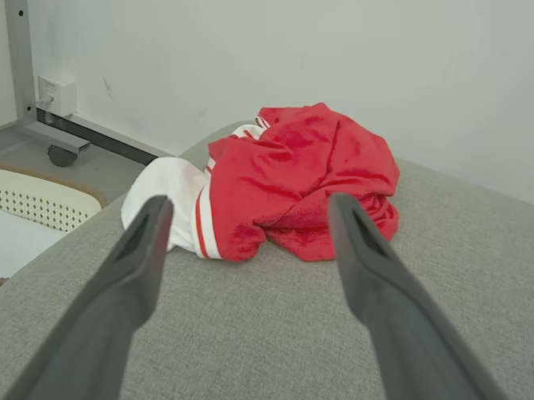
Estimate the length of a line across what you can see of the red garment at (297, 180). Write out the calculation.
Actual span ≈ 15.7 cm
Endpoints: (210, 180), (397, 182)
Apparent span = sqrt((397 - 210)^2 + (182 - 180)^2) = 187 px
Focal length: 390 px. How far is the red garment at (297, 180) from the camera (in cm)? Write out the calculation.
Depth = focal length * actual span / apparent span = 390 * 15.7 / 187 = 32.7 cm
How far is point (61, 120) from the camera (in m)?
1.070
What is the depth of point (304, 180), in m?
0.310
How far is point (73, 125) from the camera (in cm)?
106.5
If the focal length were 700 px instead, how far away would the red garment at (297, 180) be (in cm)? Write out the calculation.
Depth = focal length * actual span / apparent span = 700 * 15.7 / 187 = 58.8 cm
